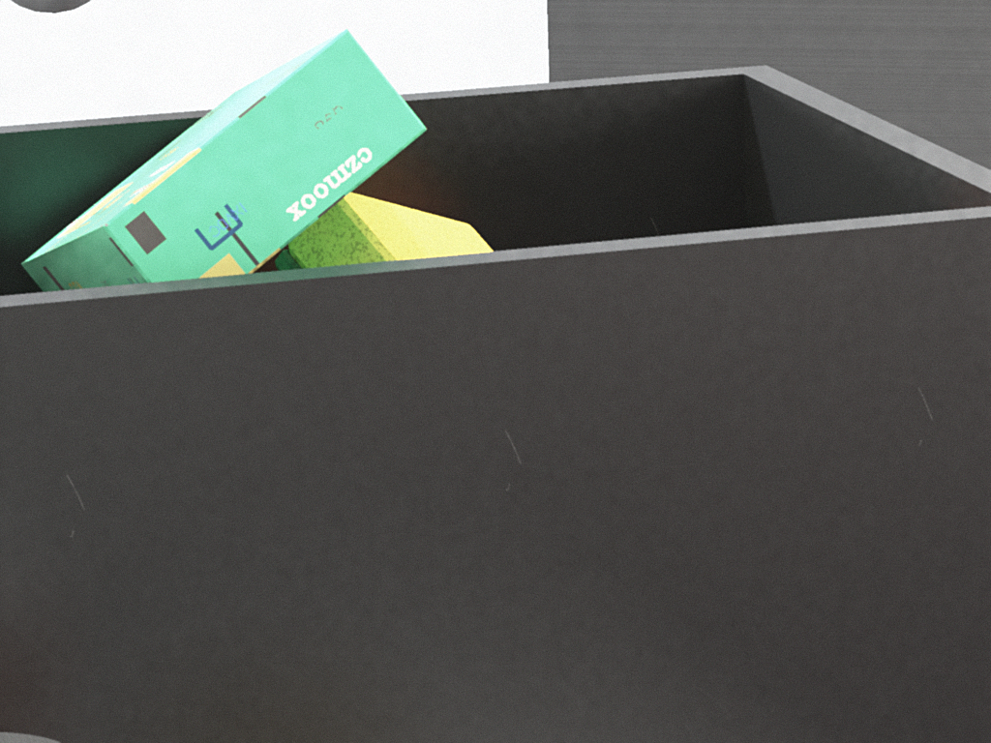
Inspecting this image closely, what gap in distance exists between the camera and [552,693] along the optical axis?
1064 millimetres

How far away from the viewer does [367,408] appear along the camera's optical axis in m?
1.029

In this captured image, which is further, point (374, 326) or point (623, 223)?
point (623, 223)

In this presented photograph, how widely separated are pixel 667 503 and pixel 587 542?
0.025m

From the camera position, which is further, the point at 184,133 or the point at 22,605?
the point at 184,133

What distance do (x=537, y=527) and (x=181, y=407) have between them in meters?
0.107

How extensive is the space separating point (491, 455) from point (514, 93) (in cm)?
26.5

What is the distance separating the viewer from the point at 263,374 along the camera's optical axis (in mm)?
1019

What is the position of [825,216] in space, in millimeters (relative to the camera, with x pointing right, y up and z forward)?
(107, 50, 1235)

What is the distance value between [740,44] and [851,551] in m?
1.534

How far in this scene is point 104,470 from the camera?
1014 mm

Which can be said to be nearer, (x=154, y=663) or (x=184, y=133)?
(x=154, y=663)

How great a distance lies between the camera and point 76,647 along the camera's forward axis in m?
1.023

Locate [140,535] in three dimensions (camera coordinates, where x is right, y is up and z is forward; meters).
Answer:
(-0.095, -0.044, 1.021)

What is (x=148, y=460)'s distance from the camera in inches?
40.01

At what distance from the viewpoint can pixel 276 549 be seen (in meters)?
1.032

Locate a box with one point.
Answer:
[239,177]

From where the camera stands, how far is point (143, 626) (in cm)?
102.7
